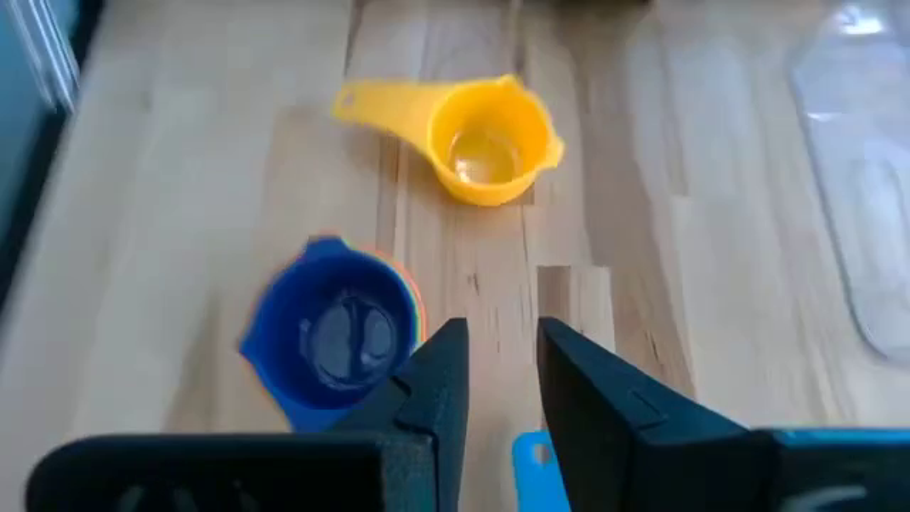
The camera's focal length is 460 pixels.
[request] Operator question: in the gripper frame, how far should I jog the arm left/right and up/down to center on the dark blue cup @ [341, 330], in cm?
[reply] Left: 7.9 centimetres and down: 7.2 centimetres
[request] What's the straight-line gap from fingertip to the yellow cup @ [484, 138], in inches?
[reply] 8.4 inches
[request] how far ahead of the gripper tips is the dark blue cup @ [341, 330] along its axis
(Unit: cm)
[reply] 12.9 centimetres
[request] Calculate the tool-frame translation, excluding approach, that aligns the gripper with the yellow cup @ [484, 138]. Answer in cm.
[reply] Right: 0.2 centimetres and up: 2.3 centimetres
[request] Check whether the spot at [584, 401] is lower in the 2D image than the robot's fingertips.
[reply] Yes
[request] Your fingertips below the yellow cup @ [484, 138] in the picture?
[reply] Yes
